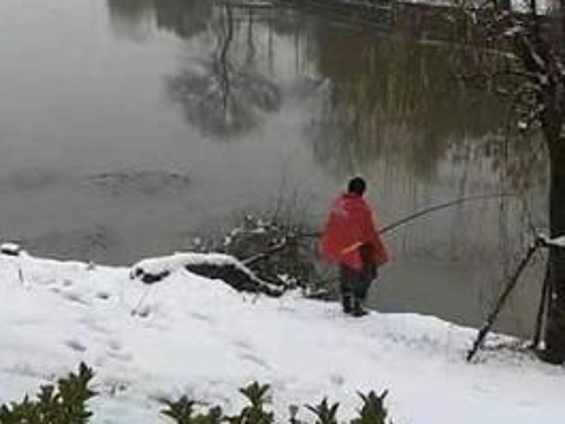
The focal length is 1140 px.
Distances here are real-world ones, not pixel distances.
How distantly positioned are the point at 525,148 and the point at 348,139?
485 cm

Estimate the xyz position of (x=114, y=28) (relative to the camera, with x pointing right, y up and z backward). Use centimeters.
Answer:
(-569, 622, -3895)

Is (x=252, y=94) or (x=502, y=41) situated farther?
(x=252, y=94)

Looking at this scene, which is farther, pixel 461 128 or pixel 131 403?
pixel 461 128

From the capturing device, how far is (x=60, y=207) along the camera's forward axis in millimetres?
16341

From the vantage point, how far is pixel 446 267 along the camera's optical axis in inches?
510

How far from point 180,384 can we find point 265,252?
4.71 m

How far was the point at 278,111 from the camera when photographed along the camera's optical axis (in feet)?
76.7

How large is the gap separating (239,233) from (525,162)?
4.57m

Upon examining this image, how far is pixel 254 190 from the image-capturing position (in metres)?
16.9

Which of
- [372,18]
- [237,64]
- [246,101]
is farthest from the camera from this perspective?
[372,18]

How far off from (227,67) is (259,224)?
16987 millimetres

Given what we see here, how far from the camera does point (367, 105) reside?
72.6ft

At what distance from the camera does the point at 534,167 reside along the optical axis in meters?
15.1

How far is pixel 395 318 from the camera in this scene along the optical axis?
9.66 meters

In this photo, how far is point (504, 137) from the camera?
16232mm

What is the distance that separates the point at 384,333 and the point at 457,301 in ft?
10.2

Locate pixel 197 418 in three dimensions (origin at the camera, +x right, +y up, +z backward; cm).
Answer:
(-17, -42, -235)

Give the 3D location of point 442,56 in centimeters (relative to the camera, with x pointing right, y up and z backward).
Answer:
(279, 272, -1972)

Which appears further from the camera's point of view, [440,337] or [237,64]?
[237,64]

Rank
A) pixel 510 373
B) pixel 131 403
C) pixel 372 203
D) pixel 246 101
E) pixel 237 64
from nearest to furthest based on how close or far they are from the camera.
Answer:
pixel 131 403 → pixel 510 373 → pixel 372 203 → pixel 246 101 → pixel 237 64

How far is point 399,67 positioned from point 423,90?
239 centimetres

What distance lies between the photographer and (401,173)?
1700 cm
